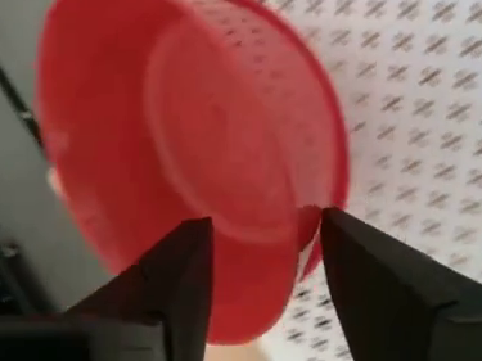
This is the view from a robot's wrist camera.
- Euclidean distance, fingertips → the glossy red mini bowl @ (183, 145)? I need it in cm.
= 7.2
